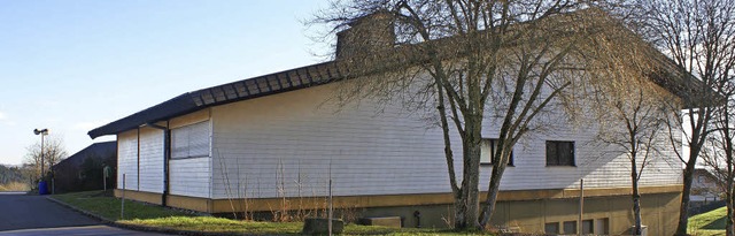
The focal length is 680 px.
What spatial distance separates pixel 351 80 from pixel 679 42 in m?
14.7

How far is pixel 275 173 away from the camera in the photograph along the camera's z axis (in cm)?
1803

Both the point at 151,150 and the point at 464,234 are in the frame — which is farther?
the point at 151,150

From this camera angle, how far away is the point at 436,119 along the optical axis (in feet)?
65.3

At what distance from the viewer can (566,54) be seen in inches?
566

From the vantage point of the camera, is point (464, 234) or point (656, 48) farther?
point (656, 48)

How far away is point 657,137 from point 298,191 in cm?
1669

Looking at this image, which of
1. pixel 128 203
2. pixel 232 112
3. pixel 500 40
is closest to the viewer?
pixel 500 40

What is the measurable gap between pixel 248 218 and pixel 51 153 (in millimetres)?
32974

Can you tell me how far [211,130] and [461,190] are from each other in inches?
252

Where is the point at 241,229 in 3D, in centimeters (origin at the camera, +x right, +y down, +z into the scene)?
(-259, 230, 1408)

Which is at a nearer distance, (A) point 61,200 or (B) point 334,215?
(B) point 334,215

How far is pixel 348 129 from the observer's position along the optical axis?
768 inches

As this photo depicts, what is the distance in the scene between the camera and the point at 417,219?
2083 centimetres

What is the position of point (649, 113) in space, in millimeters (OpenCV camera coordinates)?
(10609, -173, 25688)

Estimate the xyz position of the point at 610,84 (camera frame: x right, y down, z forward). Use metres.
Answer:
(4.80, -0.66, 13.48)

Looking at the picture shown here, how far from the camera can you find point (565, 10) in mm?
13969

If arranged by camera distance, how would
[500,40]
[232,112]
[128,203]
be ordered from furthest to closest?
[128,203] > [232,112] > [500,40]

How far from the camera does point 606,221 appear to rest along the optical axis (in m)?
27.0

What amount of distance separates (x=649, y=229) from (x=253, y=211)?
18.6m

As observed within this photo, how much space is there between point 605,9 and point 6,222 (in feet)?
49.8

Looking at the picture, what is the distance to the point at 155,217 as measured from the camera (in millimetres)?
16812

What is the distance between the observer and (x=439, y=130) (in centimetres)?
2159
